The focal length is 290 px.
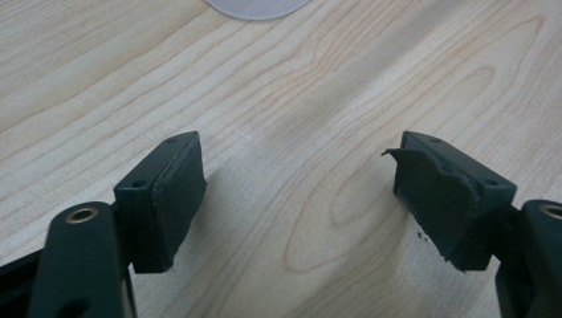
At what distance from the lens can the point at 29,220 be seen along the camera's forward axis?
10.2 cm

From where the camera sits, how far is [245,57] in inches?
5.25

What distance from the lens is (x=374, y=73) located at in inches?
5.12

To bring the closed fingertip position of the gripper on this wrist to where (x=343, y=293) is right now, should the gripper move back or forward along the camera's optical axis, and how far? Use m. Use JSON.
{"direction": "back", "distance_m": 0.019}

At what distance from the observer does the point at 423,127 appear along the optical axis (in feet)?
0.39

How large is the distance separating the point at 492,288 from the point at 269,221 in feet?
0.25

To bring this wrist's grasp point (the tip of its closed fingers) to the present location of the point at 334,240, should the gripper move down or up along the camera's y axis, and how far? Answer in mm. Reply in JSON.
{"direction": "down", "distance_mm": 26}

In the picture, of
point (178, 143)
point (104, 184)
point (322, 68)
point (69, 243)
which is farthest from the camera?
point (322, 68)

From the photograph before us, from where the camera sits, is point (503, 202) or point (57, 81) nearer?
point (503, 202)

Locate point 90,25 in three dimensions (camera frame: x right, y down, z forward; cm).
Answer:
(-9.4, -6.6, 14.1)

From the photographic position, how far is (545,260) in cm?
5.1

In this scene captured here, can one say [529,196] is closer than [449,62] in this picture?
Yes

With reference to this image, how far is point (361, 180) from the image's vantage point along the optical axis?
0.357ft

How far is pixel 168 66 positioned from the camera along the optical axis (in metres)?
0.13

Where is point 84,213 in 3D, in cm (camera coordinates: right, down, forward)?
(-4.6, 1.3, 6.7)

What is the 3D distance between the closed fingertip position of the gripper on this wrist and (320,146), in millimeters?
9

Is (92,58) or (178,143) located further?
(92,58)

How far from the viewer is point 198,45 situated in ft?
0.45

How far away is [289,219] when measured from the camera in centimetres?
10.2

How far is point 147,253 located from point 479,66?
154mm

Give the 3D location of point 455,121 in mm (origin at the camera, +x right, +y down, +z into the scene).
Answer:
(73, -16, 120)

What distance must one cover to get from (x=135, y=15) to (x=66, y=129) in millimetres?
68

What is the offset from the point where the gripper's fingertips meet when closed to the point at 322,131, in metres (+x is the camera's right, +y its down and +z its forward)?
(0.007, -0.013, 0.006)

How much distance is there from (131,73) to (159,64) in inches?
0.51

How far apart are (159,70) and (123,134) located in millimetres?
34

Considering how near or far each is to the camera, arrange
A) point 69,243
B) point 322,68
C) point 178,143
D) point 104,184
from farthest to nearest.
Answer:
point 322,68
point 104,184
point 178,143
point 69,243

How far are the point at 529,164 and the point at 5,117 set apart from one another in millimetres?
213
